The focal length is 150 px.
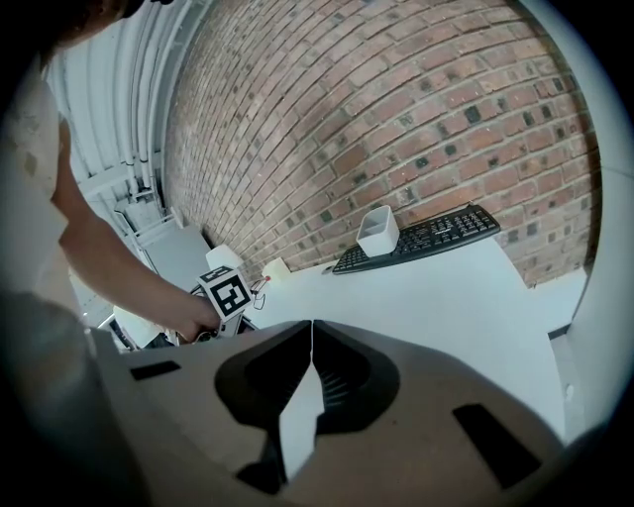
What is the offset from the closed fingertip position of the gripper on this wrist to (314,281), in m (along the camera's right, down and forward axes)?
(0.004, 0.067, 0.430)

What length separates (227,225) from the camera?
96.7 centimetres

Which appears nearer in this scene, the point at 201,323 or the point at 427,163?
the point at 201,323

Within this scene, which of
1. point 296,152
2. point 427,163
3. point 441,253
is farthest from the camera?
point 296,152

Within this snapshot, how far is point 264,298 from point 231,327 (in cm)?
51.2

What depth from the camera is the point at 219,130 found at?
0.57m

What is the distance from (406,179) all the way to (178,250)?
1.55 meters

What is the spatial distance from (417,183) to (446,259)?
22.8 cm

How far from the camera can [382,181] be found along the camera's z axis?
0.39 metres

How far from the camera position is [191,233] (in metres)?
1.12

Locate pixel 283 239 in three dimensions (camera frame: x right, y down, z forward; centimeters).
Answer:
(-15.6, -4.9, 73.2)

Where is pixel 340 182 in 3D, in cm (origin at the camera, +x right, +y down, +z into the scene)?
(8.1, -21.4, 45.7)

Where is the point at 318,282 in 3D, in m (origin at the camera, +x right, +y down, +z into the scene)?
(0.011, 0.116, 0.506)

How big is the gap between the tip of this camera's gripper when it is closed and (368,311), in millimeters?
200

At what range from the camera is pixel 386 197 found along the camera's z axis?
40.8cm

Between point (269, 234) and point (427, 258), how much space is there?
69.1 cm

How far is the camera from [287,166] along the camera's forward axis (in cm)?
51.7

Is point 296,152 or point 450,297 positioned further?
point 296,152

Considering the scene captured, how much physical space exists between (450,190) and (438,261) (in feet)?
0.72

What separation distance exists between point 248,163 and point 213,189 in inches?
17.46

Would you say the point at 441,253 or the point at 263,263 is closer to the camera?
the point at 441,253

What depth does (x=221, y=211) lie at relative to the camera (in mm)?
920

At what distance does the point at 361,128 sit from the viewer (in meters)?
0.34

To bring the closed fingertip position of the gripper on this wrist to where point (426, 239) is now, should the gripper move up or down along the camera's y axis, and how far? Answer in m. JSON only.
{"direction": "up", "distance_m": 0.076}

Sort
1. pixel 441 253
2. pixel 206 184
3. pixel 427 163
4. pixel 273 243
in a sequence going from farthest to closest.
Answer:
pixel 206 184, pixel 273 243, pixel 427 163, pixel 441 253

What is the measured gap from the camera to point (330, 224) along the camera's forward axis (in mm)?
555

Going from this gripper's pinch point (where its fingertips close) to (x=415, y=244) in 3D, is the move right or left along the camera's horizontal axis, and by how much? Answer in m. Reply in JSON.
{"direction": "right", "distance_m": 0.249}
